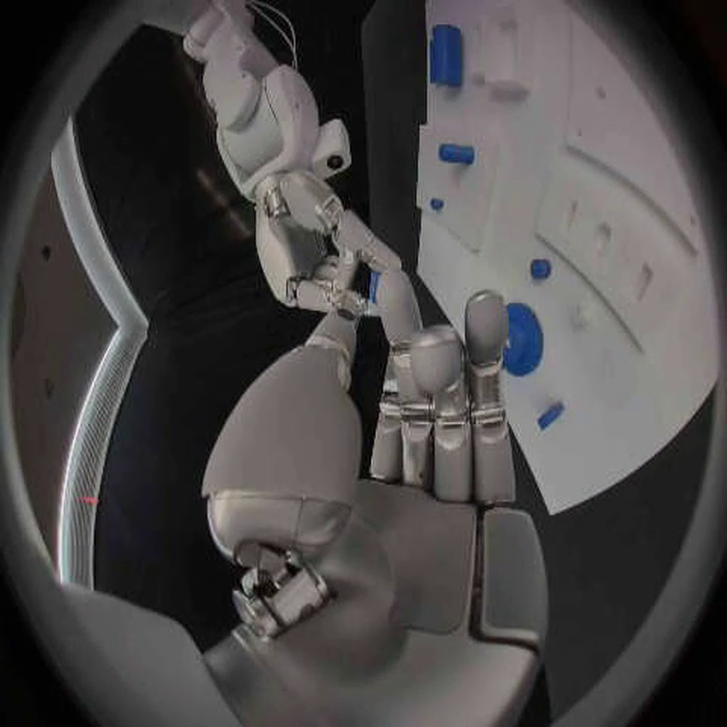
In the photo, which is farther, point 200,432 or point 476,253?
point 200,432

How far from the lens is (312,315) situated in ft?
2.96

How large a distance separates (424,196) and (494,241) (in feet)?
0.43

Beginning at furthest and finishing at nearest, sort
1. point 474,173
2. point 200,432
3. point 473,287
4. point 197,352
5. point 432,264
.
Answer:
point 197,352 → point 200,432 → point 432,264 → point 473,287 → point 474,173

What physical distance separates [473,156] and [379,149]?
347 millimetres

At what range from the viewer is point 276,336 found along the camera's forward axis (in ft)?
2.81

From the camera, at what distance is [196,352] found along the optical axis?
33.84 inches

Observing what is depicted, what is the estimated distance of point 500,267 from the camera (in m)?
0.17

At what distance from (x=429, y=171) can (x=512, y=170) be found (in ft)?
0.44

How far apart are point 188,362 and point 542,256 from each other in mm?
1279

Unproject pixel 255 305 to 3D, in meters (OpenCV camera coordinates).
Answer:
(-0.603, -0.255, 1.000)

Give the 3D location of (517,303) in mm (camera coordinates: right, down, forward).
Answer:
(145, -46, 163)

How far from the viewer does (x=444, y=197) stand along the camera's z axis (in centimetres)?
21.5

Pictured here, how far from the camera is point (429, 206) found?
25.1 centimetres

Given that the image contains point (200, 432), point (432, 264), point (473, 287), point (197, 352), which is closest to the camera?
point (473, 287)

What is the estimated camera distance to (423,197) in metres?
0.26

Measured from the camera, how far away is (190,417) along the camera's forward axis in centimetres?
65.8

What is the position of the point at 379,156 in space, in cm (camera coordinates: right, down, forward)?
(3.0, -39.7, 39.6)

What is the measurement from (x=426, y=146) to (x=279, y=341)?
791mm

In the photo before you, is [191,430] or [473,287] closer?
[473,287]

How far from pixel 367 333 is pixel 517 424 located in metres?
0.66

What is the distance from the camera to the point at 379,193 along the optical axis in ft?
1.52

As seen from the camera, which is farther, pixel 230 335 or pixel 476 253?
pixel 230 335
